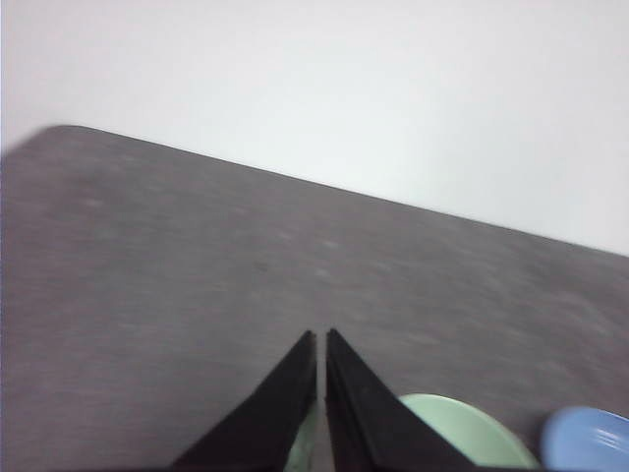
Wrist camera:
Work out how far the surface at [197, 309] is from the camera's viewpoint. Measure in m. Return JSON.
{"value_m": 0.442}

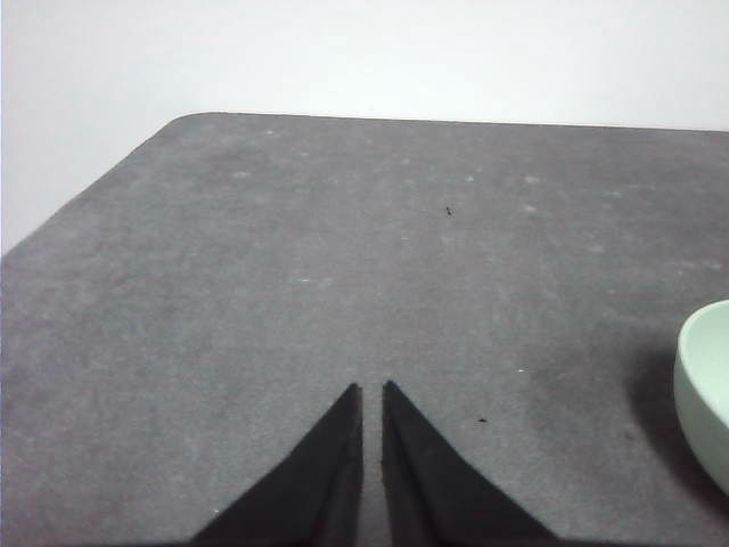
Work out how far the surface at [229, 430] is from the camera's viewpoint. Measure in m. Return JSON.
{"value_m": 0.260}

